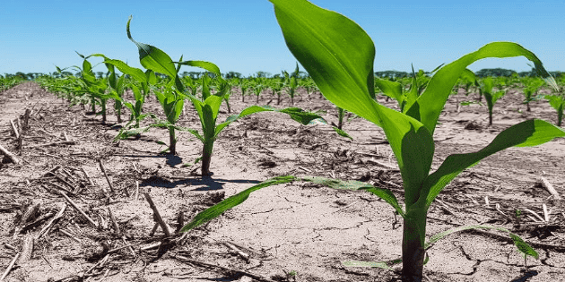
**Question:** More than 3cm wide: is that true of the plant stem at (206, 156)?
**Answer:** no

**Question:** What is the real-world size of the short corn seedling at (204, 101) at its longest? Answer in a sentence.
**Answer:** The span of the short corn seedling at (204, 101) along its longest direction is 36.2cm.

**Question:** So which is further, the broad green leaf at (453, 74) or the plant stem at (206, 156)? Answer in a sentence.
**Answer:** Measured from the camera, the farther of the broad green leaf at (453, 74) and the plant stem at (206, 156) is the plant stem.

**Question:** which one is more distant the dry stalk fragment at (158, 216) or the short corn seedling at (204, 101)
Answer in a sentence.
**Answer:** Of the pair the dry stalk fragment at (158, 216) and the short corn seedling at (204, 101), the one farther out is the short corn seedling.

